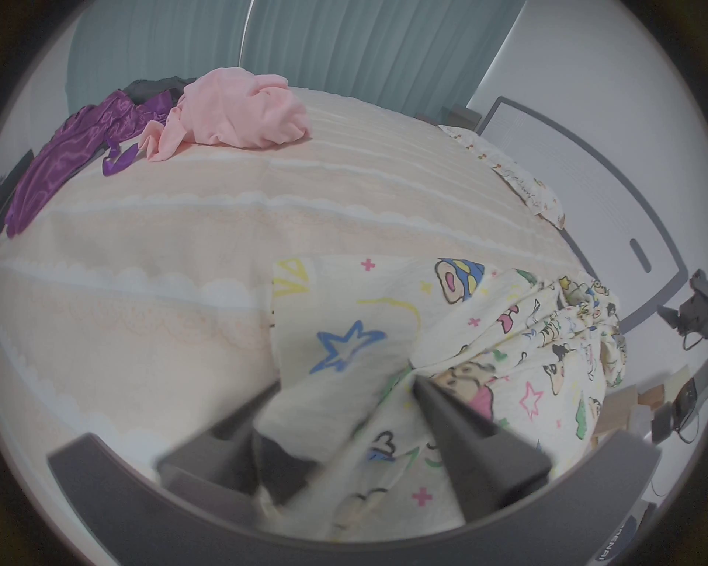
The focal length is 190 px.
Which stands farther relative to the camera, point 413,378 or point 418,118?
point 418,118

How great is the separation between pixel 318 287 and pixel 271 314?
0.085 ft

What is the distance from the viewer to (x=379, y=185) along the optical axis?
0.614 ft

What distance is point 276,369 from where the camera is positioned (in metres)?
0.072

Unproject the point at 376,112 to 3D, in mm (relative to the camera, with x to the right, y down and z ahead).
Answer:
(89, -646, 573)

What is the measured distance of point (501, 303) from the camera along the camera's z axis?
11.3 centimetres

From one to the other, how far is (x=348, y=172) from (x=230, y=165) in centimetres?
11.9

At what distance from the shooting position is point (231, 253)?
9.6 cm

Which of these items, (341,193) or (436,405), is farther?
(341,193)

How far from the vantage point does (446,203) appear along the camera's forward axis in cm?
21.7

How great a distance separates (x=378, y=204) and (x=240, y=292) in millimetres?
134

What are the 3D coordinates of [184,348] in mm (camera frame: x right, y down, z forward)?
(-73, 29, 64)

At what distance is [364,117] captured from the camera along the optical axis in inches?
16.88

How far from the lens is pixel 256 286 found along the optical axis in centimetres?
9.1

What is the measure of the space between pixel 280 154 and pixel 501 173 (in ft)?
2.731

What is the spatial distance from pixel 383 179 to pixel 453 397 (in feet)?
0.697

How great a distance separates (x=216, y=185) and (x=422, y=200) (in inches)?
8.03

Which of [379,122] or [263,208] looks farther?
[379,122]

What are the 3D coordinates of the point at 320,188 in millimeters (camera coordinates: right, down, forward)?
(-28, -81, 154)

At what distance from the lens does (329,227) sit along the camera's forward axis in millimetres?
130

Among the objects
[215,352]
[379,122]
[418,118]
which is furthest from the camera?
[418,118]

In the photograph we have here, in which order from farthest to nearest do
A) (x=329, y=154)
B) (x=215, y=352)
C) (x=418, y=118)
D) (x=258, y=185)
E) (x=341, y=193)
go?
(x=418, y=118) → (x=329, y=154) → (x=341, y=193) → (x=258, y=185) → (x=215, y=352)

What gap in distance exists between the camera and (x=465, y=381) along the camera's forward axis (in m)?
0.095
